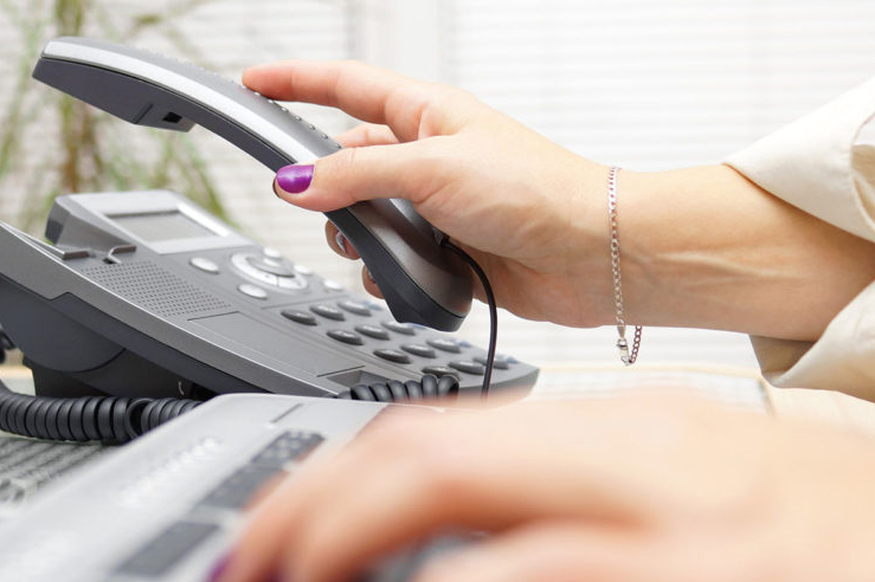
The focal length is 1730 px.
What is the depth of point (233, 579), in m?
0.340
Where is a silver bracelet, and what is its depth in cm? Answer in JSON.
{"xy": [617, 273], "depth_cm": 61.6}
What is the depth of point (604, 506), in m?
0.333
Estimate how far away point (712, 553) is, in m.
0.323
